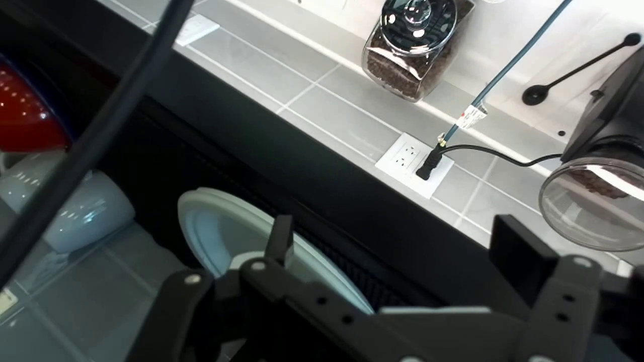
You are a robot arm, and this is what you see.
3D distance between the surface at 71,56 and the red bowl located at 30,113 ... 0.113m.
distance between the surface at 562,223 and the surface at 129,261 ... 0.601m.
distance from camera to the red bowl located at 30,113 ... 0.357m.
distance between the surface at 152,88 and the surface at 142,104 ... 0.021m.
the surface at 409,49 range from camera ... 0.650m.
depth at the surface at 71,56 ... 0.291m.
